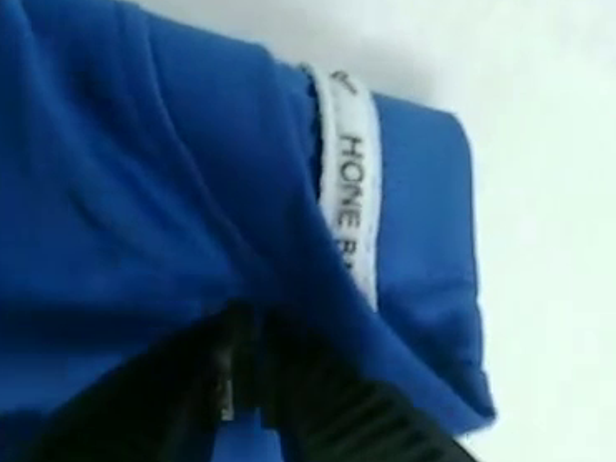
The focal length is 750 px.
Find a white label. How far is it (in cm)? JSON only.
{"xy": [351, 205], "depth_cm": 12.2}
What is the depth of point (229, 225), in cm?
12.5
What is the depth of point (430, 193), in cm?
12.7
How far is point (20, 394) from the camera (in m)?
0.13
